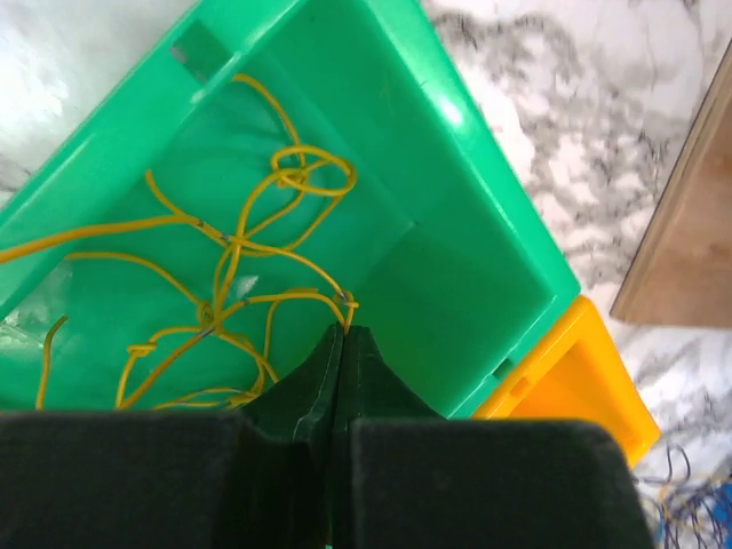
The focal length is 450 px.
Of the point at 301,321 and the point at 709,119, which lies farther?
the point at 709,119

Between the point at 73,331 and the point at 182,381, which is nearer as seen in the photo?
the point at 73,331

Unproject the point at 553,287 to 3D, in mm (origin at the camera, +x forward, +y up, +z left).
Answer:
(131, -2, -54)

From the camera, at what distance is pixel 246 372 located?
0.184m

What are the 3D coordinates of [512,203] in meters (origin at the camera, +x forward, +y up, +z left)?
(0.120, 0.021, -0.039)

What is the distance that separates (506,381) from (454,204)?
0.183 feet

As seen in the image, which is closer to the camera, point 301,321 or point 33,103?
point 33,103

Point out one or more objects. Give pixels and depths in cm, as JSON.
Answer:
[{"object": "green bin", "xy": [458, 228], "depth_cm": 14.8}]

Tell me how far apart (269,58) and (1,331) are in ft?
0.398

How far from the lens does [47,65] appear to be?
4.76 inches

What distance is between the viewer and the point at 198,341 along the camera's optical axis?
16.9 cm

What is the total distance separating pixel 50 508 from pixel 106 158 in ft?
0.239

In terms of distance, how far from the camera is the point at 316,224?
0.170 m

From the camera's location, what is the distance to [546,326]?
13.3 cm

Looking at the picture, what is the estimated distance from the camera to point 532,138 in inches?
8.17

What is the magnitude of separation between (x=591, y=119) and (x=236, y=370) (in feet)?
0.671

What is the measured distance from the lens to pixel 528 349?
0.133 m

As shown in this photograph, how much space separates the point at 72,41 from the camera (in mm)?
121
